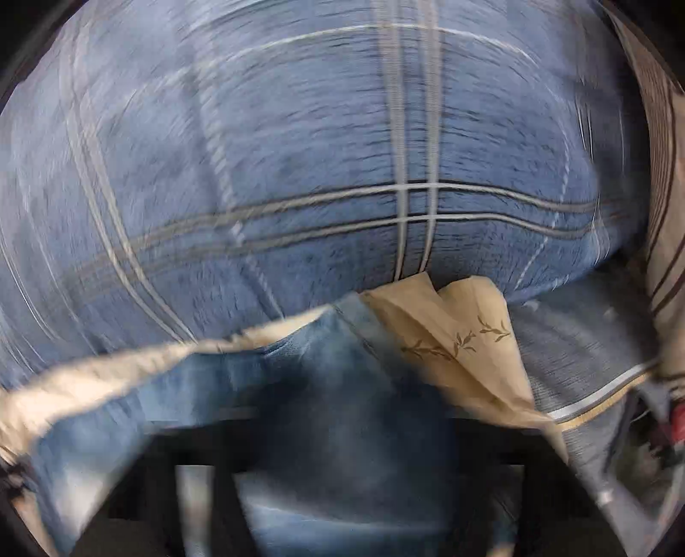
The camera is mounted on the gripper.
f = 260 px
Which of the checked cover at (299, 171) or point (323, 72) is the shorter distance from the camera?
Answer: It's point (323, 72).
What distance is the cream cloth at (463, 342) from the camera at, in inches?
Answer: 4.3in.
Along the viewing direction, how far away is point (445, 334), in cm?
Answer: Depth: 11.0cm.
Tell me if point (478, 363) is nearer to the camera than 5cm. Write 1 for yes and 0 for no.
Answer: 0
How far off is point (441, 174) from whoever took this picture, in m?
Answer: The depth is 0.099m.
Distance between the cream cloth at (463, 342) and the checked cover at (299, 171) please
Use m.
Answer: Estimated: 0.099m.
